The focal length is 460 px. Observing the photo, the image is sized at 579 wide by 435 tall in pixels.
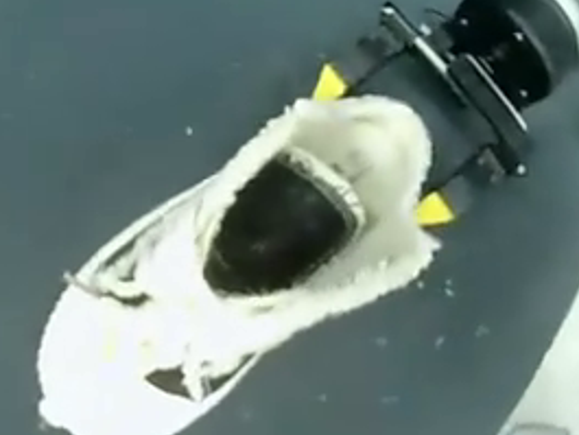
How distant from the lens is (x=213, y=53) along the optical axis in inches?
12.54

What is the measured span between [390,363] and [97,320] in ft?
0.59

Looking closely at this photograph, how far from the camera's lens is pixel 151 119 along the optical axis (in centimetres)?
28.7

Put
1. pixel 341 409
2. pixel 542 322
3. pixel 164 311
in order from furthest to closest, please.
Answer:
pixel 542 322 > pixel 341 409 > pixel 164 311

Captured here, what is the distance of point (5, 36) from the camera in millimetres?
284

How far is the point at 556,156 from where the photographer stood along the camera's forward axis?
1.310 feet

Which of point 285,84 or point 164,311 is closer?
point 164,311

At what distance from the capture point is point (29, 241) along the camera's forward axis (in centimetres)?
23.8

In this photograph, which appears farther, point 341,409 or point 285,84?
point 285,84

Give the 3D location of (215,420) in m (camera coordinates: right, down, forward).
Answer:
(-0.039, 0.111, 0.234)

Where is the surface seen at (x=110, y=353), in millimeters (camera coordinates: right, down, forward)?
(-72, 54, 172)

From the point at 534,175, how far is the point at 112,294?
36.2 centimetres

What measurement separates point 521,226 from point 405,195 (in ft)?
0.51

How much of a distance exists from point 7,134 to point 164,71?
0.373 feet

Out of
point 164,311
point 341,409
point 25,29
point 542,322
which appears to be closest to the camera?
point 164,311

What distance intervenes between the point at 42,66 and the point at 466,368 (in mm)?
357

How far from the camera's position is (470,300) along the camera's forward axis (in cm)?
30.9

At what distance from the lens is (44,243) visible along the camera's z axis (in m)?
0.24

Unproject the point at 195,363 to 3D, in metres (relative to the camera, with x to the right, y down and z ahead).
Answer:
(-0.038, 0.060, 0.179)

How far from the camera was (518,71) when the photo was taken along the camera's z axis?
9.07 inches

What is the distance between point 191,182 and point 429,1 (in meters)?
0.32

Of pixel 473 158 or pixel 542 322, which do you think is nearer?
pixel 473 158

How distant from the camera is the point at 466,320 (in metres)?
0.30
